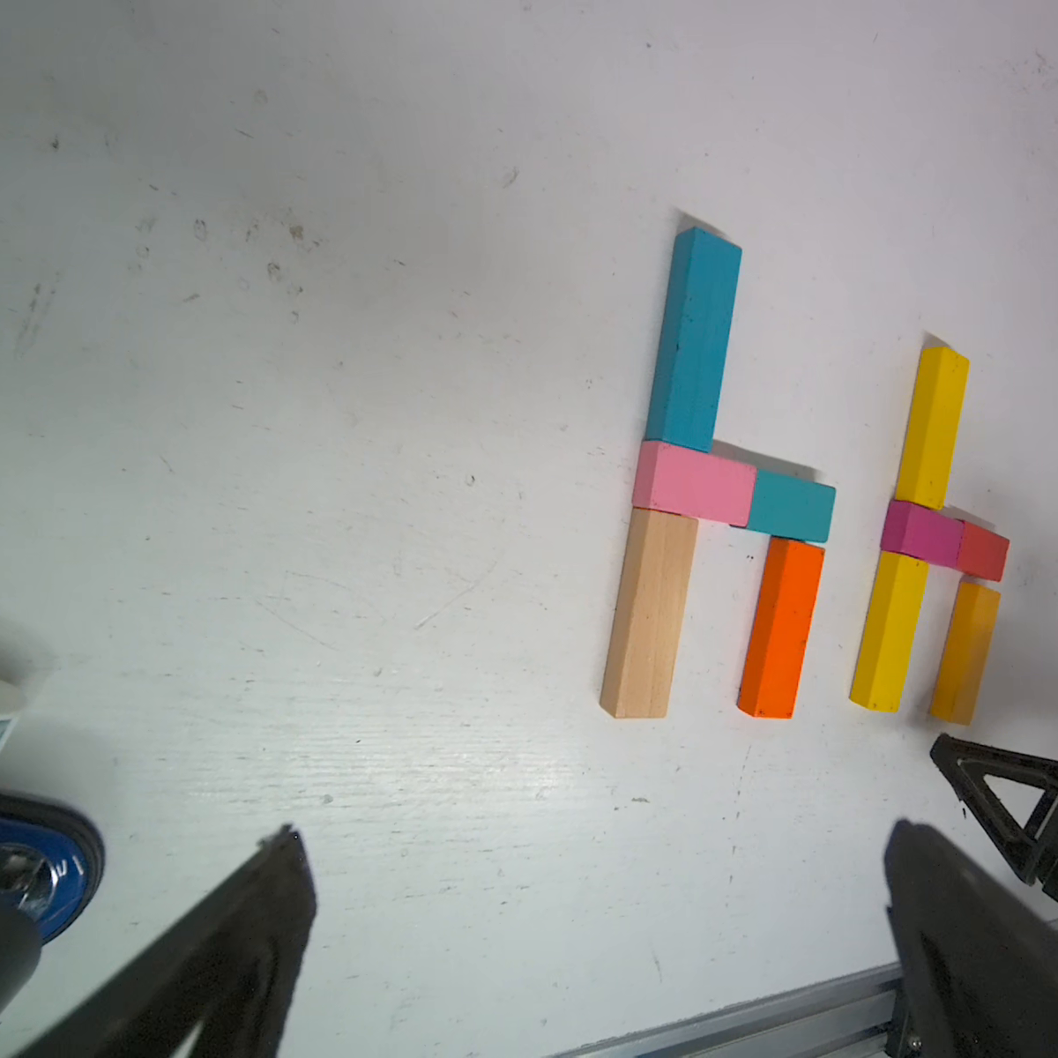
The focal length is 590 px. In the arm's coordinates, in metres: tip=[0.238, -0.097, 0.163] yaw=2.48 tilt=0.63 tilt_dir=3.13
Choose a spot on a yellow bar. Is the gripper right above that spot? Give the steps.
Yellow bar: at (897, 592)
Where the gripper would land: (410, 623)
Error right in the image ≈ 0.284 m
Error up in the image ≈ -0.018 m (measured in the arm's xy plane; from this camera angle, the point appears above the landing spot)
Image right, in the arm's axes = (cos(yaw), sin(yaw)) = (cos(2.48), sin(2.48)) = (-0.789, 0.614)
Image up, in the arm's axes = (-sin(yaw), cos(yaw)) = (-0.614, -0.789)
Move = error right × image right + error up × image up = 0.284 × (-0.789, 0.614) + (-0.018) × (-0.614, -0.789) = (-0.213, 0.189) m
Goal = tip + move = (0.238, -0.097) + (-0.213, 0.189) = (0.025, 0.092) m
Distance to move = √((-0.213)² + 0.189²) = 0.285 m
Lined up (within 0.02 m)? 0.285 ≥ 0.02, so no
